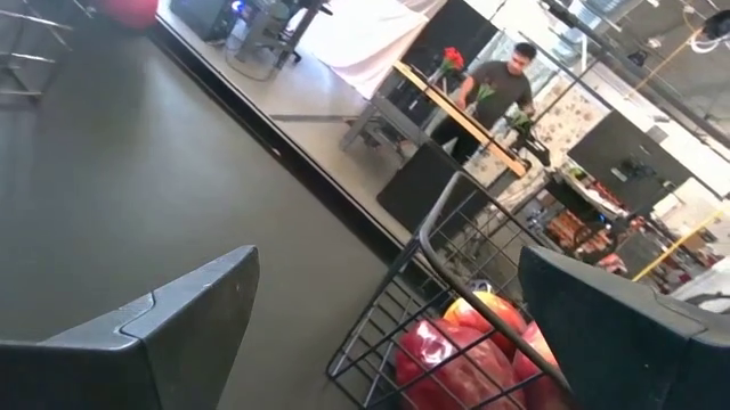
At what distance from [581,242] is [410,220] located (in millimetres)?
1516

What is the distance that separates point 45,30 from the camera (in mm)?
325

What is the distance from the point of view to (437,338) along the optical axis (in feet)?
0.828

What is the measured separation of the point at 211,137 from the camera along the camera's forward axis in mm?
369

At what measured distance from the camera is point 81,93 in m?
0.294

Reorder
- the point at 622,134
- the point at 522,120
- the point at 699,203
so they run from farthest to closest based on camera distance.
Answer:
the point at 699,203, the point at 522,120, the point at 622,134

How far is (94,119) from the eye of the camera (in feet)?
0.927

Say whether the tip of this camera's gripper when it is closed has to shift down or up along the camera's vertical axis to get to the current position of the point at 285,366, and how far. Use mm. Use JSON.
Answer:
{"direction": "down", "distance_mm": 83}

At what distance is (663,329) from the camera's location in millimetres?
62

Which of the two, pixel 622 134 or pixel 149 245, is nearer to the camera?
pixel 149 245

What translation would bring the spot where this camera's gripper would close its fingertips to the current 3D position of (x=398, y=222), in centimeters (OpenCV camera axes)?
(25.1, 13.6, 265.1)

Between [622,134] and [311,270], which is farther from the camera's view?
[622,134]

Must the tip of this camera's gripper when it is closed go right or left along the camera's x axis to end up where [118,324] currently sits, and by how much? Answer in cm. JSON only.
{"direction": "left", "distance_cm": 5.3}

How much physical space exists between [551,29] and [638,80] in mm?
1188

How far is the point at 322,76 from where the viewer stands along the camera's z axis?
14.009 feet

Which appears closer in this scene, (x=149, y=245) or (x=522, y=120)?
(x=149, y=245)

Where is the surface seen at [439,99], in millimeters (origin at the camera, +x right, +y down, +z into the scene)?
(570, -763, 2770)

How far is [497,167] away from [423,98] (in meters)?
0.867

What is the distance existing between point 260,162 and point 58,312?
242 mm

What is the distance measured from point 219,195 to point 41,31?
8.49 inches

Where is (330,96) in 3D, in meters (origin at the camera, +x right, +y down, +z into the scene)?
(-0.362, -1.156, 4.067)

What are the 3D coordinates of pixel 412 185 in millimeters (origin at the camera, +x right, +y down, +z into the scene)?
(354, -121, 2691)

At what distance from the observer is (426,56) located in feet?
11.057

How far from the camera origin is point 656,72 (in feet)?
12.926

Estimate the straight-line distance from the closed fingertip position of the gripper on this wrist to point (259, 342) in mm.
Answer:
158

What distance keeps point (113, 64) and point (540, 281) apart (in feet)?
1.361

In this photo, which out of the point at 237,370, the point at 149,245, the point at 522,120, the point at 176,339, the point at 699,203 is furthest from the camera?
the point at 699,203
